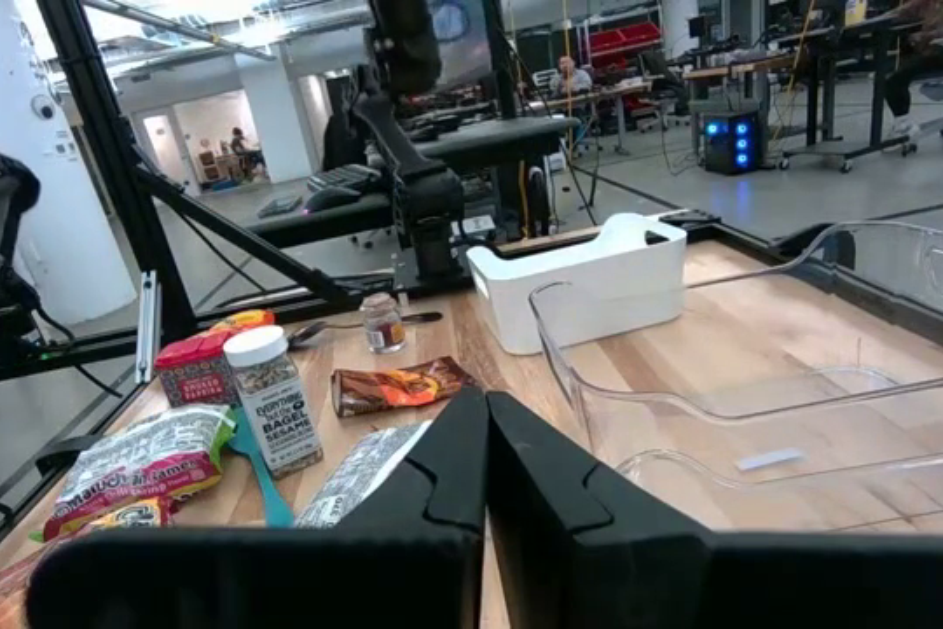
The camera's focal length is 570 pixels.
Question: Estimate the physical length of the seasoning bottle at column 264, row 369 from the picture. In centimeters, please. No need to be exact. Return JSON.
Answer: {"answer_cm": 11}

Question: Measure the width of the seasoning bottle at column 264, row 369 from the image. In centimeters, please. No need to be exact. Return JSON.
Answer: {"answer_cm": 4}

